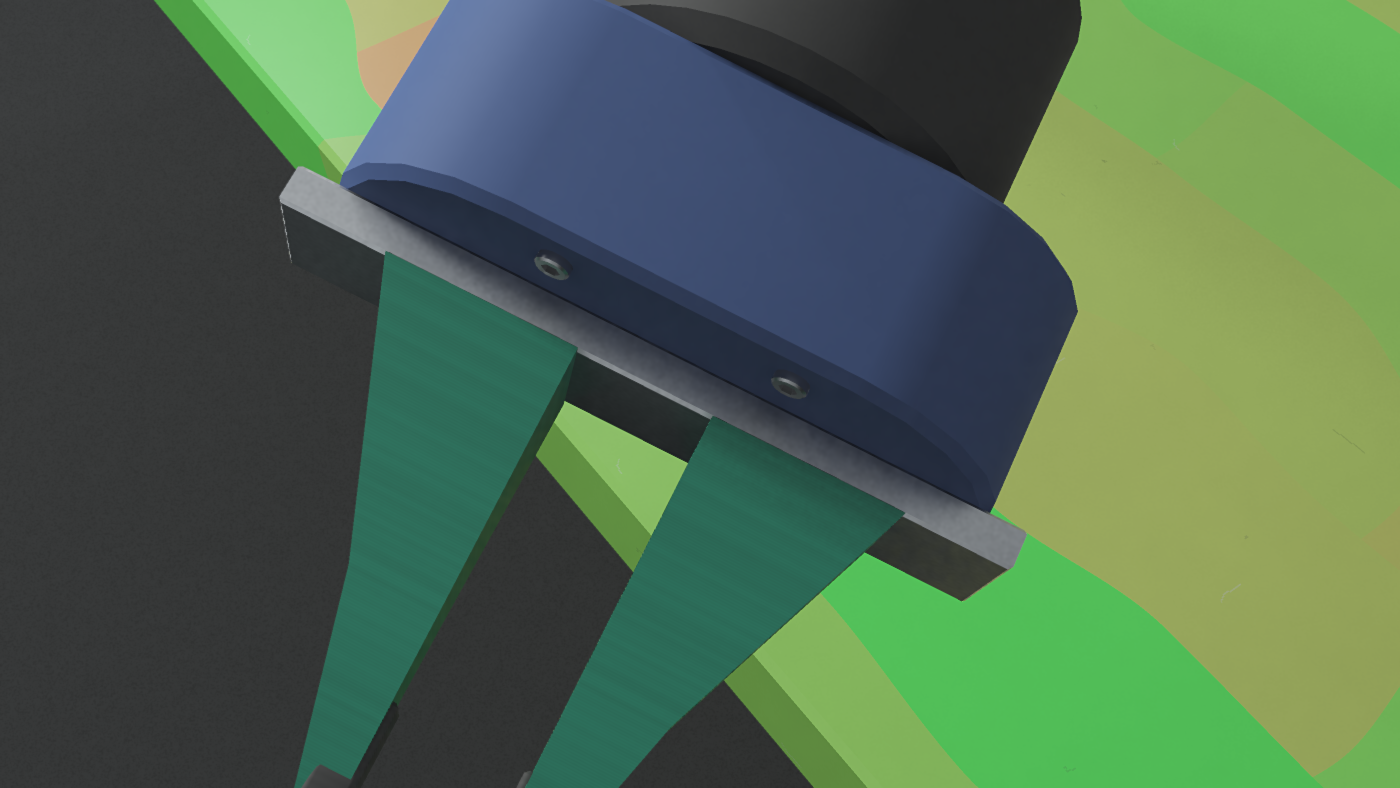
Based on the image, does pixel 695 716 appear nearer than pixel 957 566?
No

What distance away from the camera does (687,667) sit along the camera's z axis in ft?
0.77

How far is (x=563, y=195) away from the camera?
229 millimetres

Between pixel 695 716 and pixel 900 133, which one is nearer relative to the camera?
pixel 900 133

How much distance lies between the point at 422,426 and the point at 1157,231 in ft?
0.98

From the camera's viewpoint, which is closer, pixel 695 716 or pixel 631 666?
pixel 631 666

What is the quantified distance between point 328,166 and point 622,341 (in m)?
0.28

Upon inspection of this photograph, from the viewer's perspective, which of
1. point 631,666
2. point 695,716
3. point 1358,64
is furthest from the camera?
point 695,716

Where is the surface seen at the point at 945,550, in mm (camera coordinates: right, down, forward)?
(33, 21, 246)

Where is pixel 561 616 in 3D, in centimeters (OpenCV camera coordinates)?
(-9.4, 15.0, 123.3)

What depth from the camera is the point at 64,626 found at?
1223mm

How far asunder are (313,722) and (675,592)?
48 mm

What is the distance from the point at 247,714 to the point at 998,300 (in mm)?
1028

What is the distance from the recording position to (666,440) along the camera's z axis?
0.26m

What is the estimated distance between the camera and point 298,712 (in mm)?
1185

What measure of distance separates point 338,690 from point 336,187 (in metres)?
0.07

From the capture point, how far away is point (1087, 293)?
47.2 cm

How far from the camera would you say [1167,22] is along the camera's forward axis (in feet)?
1.76

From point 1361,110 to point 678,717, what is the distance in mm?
361

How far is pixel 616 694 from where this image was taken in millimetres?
233

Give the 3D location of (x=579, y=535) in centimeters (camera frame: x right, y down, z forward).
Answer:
(-8.4, 9.9, 127.3)

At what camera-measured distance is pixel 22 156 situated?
1496 mm

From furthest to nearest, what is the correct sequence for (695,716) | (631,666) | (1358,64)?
(695,716), (1358,64), (631,666)
